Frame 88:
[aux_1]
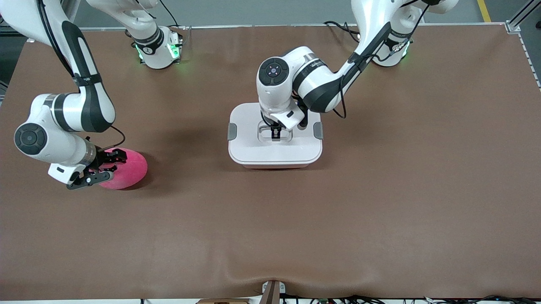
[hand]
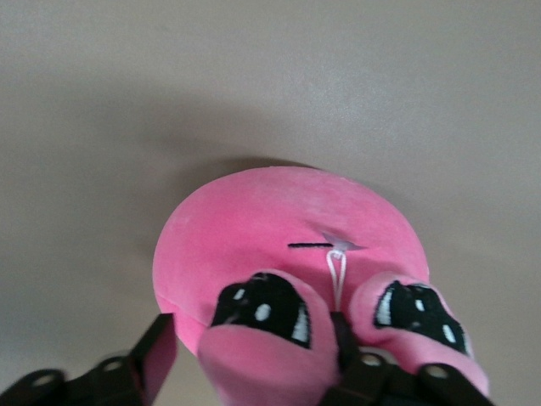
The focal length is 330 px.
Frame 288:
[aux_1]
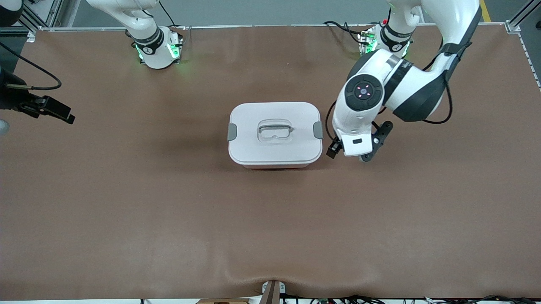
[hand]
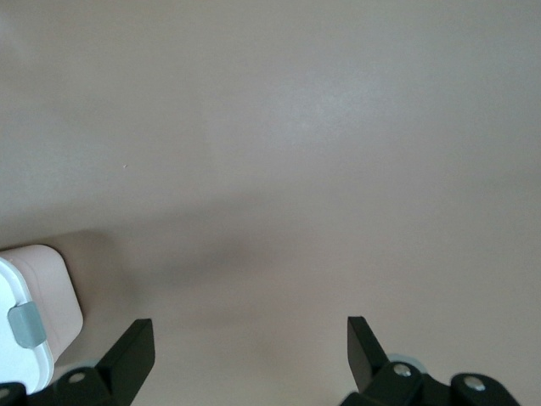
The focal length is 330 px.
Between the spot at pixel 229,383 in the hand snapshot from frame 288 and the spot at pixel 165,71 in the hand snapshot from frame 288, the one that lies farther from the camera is the spot at pixel 229,383 in the hand snapshot from frame 288.
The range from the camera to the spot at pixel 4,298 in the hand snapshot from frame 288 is 18.5in.
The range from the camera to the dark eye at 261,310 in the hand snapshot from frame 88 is 5.3in.
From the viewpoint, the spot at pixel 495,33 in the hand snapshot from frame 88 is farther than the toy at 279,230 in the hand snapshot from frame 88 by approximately 2.6in.
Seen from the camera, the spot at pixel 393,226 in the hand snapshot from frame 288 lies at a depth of 23.4in.
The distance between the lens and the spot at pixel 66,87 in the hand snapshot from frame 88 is 9.8in.
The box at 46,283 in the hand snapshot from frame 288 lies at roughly 21.0in from the camera.
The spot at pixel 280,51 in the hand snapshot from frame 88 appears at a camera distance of 9.6in.
